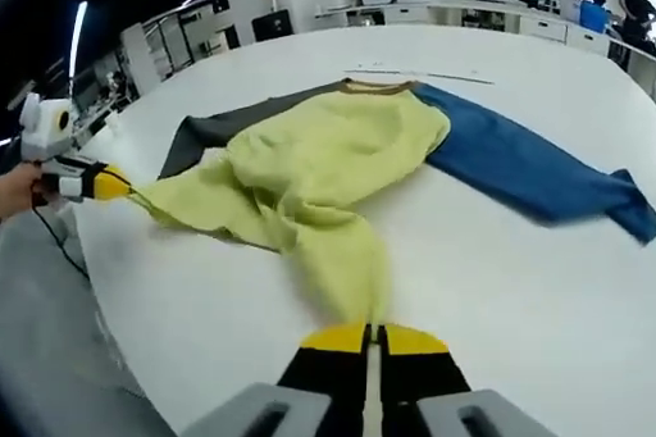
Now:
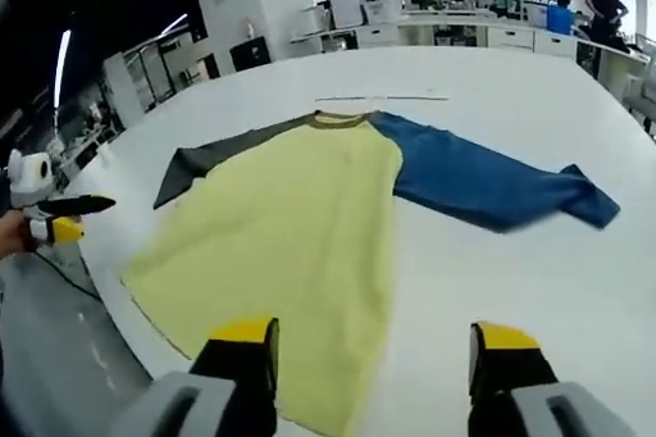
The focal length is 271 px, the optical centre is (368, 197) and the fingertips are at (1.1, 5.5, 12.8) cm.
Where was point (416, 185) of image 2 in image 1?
[460, 160]
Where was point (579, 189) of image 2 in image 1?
[629, 196]
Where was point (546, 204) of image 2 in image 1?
[594, 205]
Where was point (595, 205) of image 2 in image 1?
[642, 217]
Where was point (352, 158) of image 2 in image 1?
[392, 125]
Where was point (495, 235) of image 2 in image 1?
[538, 227]
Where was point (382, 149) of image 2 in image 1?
[426, 118]
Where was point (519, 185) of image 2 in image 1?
[567, 179]
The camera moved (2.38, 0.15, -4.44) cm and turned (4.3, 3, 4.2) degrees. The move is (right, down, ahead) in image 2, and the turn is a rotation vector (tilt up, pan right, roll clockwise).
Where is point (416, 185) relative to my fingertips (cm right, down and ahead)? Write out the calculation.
In image 1: (460, 160)
Lens distortion: too large to triangulate
Depth by eye ≈ 28.7 cm
Right of the camera = (x - centre x) × depth / focal length = (416 - 368) × 28.7 / 271 = 5.1 cm
Down from the camera = (y - centre y) × depth / focal length = (185 - 197) × 28.7 / 271 = -1.3 cm
Offset = (right, down, depth) - fingertips = (5.1, -1.3, 28.7) - (1.1, 5.5, 12.8) = (4.0, -6.8, 15.9) cm
Would closing now pinch that exact spot? no
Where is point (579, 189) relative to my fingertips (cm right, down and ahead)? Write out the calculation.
In image 1: (629, 196)
Lens distortion: too large to triangulate
Depth by eye ≈ 22.7 cm
Right of the camera ≈ 22.8 cm
Down from the camera ≈ -0.9 cm
Offset = (right, down, depth) - fingertips = (22.8, -0.9, 22.7) - (1.1, 5.5, 12.8) = (21.7, -6.4, 9.9) cm
Would closing now pinch that exact spot? no
